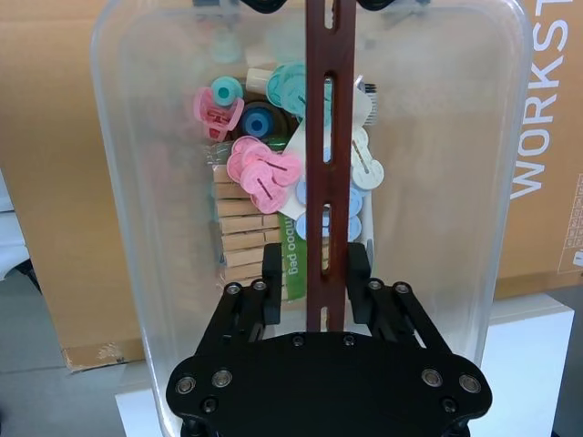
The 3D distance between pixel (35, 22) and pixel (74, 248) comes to 18.5 cm.
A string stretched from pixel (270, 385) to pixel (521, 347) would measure 42.0 cm.
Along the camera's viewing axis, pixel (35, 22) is 26.8 cm out.
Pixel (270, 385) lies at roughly 10.7 cm from the camera.
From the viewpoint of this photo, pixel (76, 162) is 30.3 cm away.
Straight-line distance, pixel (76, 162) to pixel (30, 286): 70.2 cm.
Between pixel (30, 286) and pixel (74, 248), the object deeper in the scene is pixel (30, 286).
